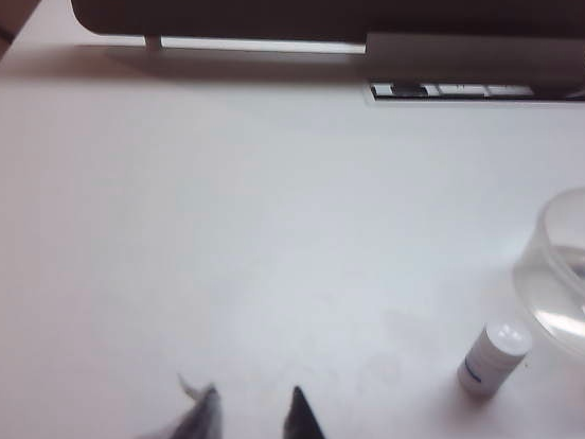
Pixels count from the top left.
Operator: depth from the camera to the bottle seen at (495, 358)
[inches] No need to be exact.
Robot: Roughly 13 in.
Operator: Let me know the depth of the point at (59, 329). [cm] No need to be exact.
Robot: Roughly 39 cm.
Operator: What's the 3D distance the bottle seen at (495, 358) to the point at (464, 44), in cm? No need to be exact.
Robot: Roughly 54 cm.
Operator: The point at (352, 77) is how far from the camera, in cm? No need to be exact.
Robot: Roughly 72 cm.
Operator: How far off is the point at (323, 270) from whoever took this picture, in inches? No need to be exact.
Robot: Roughly 18 in.
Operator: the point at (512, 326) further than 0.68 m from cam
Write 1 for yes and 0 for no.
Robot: 0
